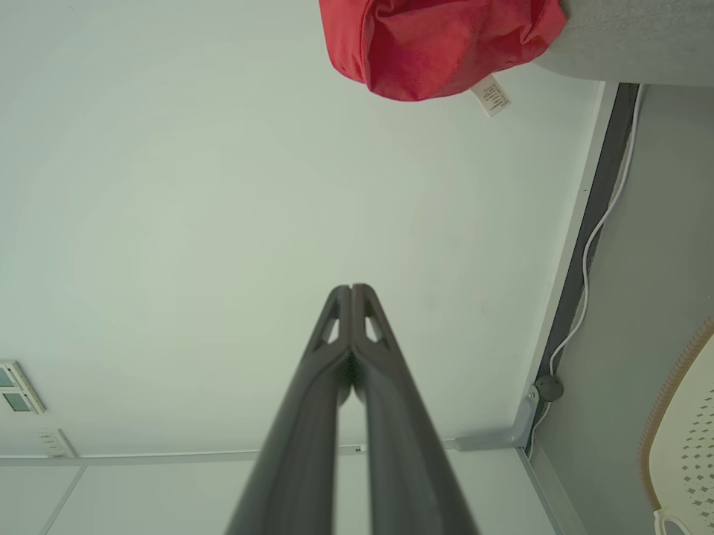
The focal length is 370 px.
So how much further back is the spot at 250,406 than the spot at 172,291, then (inches)? Tell me briefly.

6.8 inches behind.

The spot at 577,449 is how far from the camera (inches)? Tell me briefly.

The camera is 26.7 inches from the spot at 577,449.

How much distance separates the camera from the spot at 154,250 (inches)? Tell me briefly.

23.3 inches from the camera.

